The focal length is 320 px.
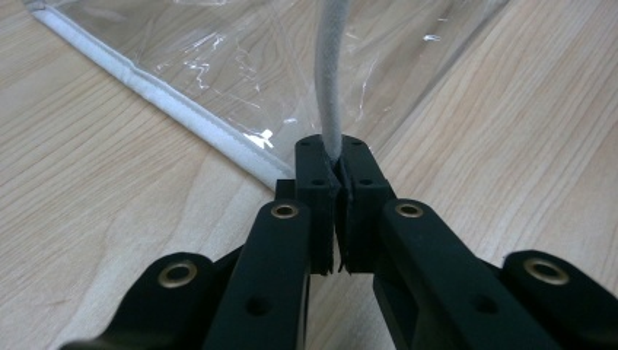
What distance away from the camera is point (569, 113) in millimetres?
145

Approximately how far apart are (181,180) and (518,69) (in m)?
0.17

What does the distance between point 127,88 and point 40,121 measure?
38mm

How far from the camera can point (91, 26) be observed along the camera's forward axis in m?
0.17

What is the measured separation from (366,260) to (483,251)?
53 millimetres

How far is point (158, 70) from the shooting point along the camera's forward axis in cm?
15.5

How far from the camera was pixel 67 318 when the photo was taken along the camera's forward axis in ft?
0.33

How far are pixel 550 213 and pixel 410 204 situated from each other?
7.9 centimetres

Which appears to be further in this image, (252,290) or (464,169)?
(464,169)

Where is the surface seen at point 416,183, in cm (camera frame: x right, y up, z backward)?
(4.2, -0.3, -12.5)

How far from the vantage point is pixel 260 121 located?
13.4 cm

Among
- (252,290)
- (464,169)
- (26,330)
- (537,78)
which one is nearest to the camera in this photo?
(252,290)

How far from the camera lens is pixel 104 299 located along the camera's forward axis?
4.03 inches

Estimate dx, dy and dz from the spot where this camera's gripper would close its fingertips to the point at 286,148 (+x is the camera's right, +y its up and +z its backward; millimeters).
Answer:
(-14, 6, -17)

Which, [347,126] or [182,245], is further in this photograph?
[347,126]

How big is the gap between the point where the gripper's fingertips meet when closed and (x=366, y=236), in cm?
3.3

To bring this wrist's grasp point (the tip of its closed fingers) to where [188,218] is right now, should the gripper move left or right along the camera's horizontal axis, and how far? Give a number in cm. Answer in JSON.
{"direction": "left", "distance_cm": 4.9}

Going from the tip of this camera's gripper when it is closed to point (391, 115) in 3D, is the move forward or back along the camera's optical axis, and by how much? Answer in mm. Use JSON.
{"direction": "forward", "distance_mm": 34}

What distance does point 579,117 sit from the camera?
143 mm

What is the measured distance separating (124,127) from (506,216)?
0.526 feet

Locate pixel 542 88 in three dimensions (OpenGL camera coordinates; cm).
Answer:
(11.4, 4.2, -15.3)

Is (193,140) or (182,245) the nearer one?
(182,245)

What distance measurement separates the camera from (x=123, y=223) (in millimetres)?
115

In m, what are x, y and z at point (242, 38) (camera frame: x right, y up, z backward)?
(-0.035, 0.072, -0.167)

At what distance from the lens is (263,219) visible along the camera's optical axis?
0.240ft

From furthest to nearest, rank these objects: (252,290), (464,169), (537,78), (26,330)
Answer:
1. (537,78)
2. (464,169)
3. (26,330)
4. (252,290)

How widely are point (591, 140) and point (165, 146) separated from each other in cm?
18.3
